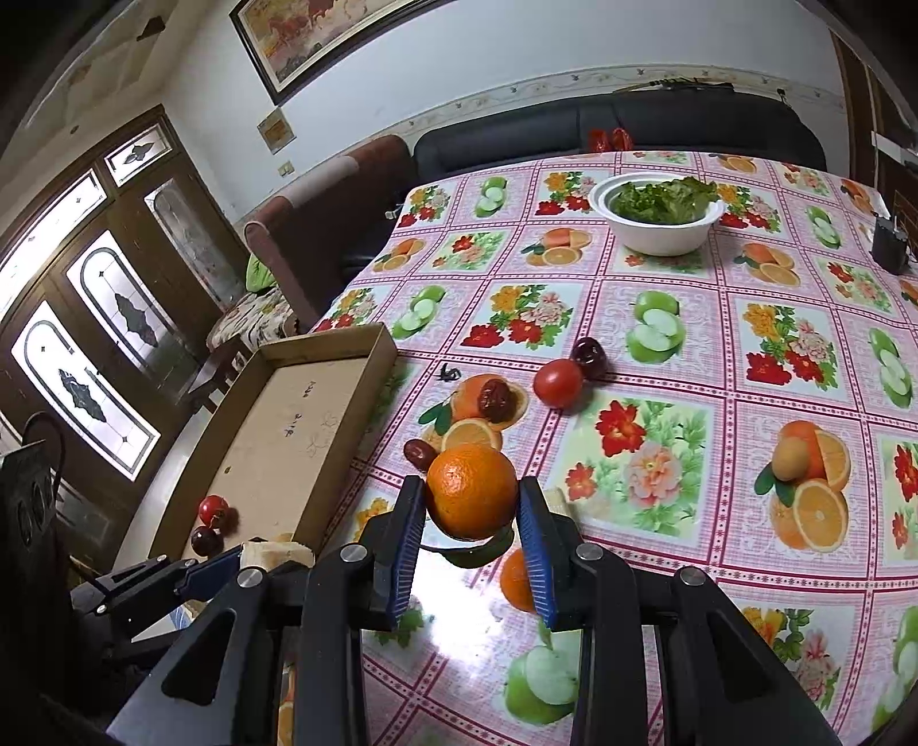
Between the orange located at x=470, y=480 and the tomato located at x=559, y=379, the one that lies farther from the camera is the tomato.
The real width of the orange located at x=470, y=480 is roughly 3 cm.
